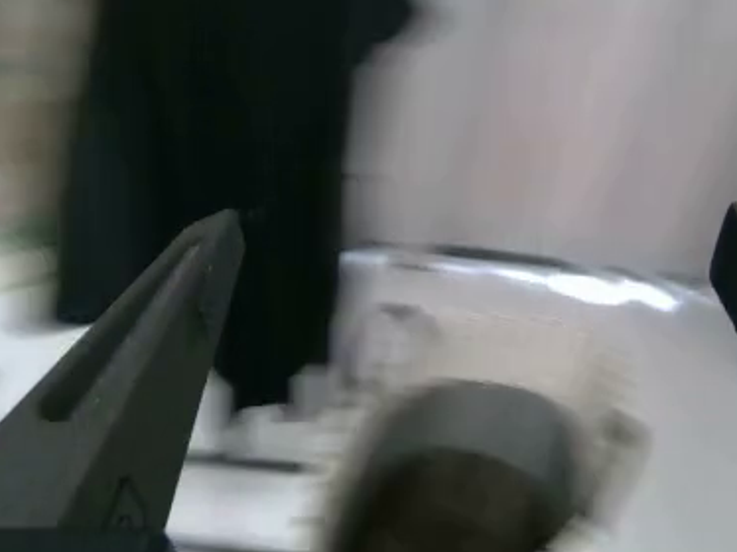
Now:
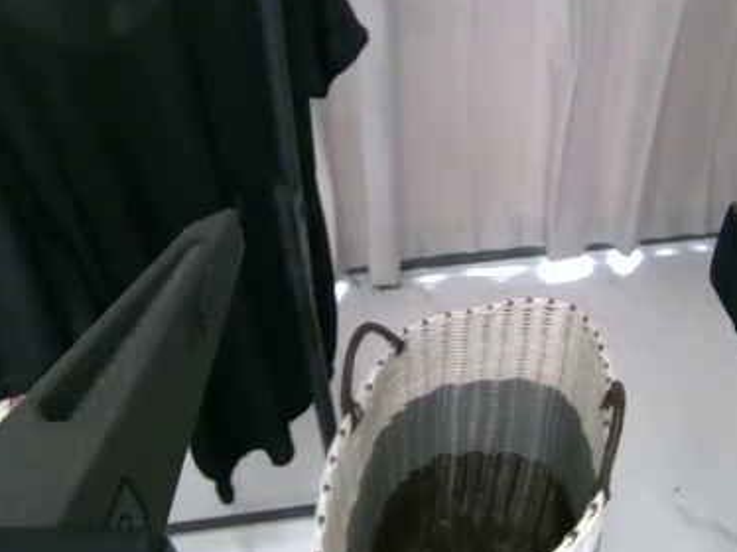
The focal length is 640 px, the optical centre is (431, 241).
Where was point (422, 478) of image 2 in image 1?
[414, 465]
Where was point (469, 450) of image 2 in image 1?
[460, 447]
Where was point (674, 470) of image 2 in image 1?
[658, 516]
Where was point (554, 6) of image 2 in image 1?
[651, 32]
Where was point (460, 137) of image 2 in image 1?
[524, 138]
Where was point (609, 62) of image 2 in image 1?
[692, 99]
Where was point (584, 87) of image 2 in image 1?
[660, 119]
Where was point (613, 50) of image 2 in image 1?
[699, 88]
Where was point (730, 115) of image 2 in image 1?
out of view
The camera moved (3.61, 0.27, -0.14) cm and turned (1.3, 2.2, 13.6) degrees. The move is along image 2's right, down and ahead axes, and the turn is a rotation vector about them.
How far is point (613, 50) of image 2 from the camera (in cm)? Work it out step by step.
In image 1: (699, 88)
Lens distortion: small
Corrected for the turn = (699, 88) rotated by (-1.3, -2.2, -13.6) degrees = (629, 51)
Disparity in x = 629 − 613 = 16 px
Pixels from centre = 629 − 431 = 198 px
Depth = (focal length × move right − pixels from centre × move ahead) / disparity = (640 × 3.61 − 198 × (-0.14)) / 16 = (2310.4 − (-27.72)) / 16 = 2338.12 / 16 = 146.1 cm
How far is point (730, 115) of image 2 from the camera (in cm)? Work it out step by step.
In image 1: out of view, so can't triangulate
Depth by eye ≈ 165.0 cm
